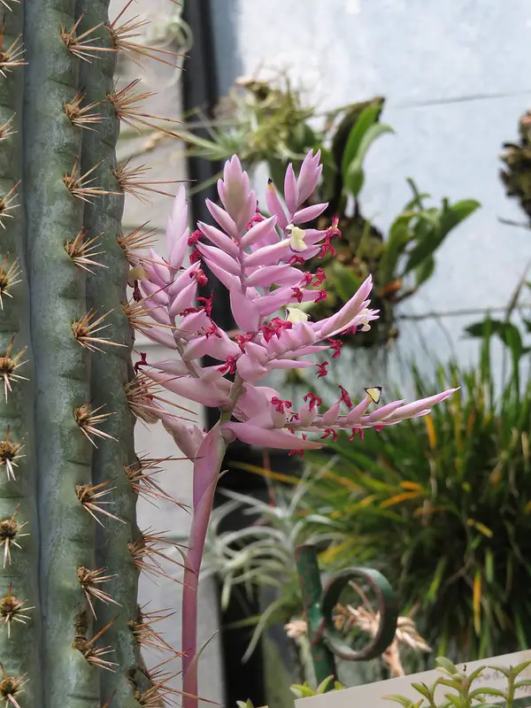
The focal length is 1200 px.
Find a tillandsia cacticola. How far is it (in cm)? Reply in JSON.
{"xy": [253, 347], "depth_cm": 53.6}
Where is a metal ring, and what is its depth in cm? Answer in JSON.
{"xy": [382, 609], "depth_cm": 65.9}
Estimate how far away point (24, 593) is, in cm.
51.0
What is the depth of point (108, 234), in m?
0.567
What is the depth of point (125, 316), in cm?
56.1
